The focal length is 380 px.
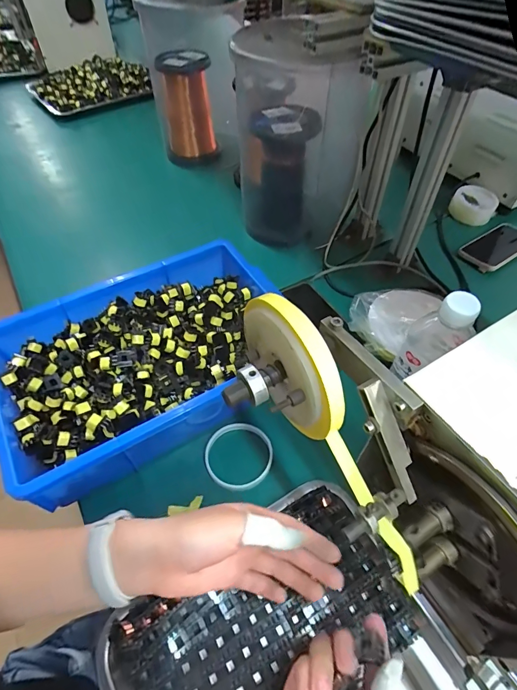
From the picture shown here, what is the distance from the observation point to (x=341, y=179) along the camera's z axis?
0.633 m

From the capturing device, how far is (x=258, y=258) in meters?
0.809

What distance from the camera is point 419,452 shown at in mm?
274

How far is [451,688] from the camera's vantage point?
13.56 inches

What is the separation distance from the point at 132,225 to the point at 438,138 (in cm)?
88.7

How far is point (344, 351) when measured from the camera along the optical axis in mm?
301

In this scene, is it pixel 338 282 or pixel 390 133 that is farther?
pixel 338 282

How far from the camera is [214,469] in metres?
0.479

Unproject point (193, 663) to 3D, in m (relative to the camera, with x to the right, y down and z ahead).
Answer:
(-0.060, 0.293, 0.348)

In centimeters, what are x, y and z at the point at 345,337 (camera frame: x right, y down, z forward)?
(6.7, -0.6, 29.2)

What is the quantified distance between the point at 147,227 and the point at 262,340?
992mm

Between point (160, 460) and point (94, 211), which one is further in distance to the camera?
point (94, 211)

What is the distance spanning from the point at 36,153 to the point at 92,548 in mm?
1150

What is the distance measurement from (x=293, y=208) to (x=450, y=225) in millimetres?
322

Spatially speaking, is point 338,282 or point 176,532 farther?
point 338,282

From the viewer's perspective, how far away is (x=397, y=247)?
0.638 metres

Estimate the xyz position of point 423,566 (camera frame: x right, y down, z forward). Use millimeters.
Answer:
(124, 165, 283)

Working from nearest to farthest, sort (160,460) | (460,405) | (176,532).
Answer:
(460,405) → (176,532) → (160,460)

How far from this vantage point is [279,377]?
292mm

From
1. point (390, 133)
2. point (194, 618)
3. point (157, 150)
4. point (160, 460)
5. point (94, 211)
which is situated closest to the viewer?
point (194, 618)

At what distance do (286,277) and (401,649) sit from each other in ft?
1.987

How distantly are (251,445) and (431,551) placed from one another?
246 millimetres

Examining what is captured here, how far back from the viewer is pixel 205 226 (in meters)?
1.176
